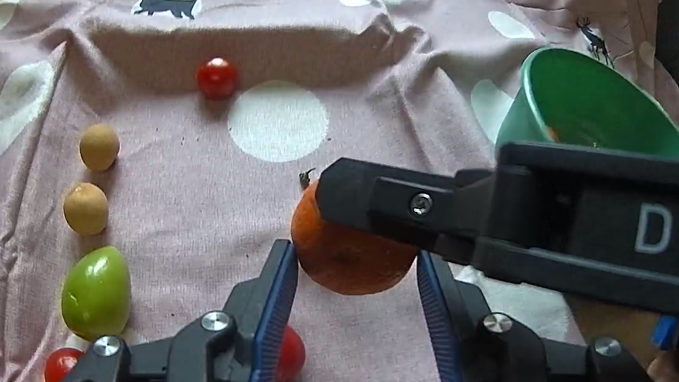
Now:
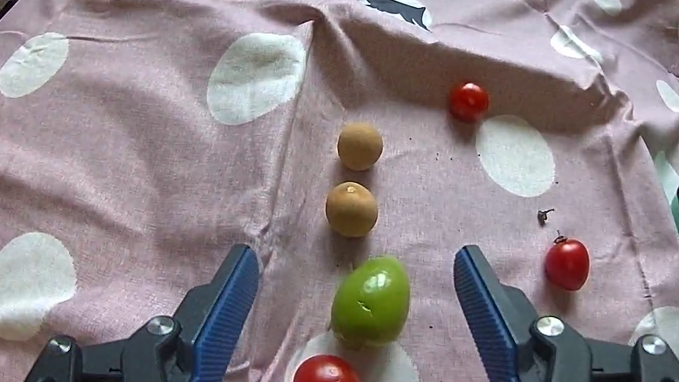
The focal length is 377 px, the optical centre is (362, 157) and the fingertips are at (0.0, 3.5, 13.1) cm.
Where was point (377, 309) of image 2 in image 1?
[82, 299]
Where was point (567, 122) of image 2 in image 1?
[345, 73]
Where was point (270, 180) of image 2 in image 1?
[10, 195]
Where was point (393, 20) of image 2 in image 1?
[148, 18]
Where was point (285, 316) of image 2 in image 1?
[38, 316]
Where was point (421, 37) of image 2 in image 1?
[165, 27]
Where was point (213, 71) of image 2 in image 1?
out of view
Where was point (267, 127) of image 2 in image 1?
[13, 149]
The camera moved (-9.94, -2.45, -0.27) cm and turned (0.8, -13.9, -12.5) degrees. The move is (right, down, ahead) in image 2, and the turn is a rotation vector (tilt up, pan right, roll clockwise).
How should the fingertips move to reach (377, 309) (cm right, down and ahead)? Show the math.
Match in image 1: (82, 299)
Lens distortion: too large to triangulate
Depth by eye ≈ 14.0 cm
Right of the camera ≈ 0.6 cm
Down from the camera ≈ 6.0 cm
From the fingertips = (right, down, depth) - fingertips = (0.6, 6.0, 14.0) - (0.0, 3.5, 13.1) = (0.6, 2.5, 0.9) cm
Is that point where the fingertips would close? no
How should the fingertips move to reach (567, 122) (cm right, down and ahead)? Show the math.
Match in image 1: (345, 73)
Lens distortion: too large to triangulate
Depth by eye ≈ 27.2 cm
Right of the camera ≈ 16.6 cm
Down from the camera ≈ -2.8 cm
From the fingertips = (right, down, depth) - fingertips = (16.6, -2.8, 27.2) - (0.0, 3.5, 13.1) = (16.6, -6.3, 14.1) cm
Is that point where the fingertips would close? no
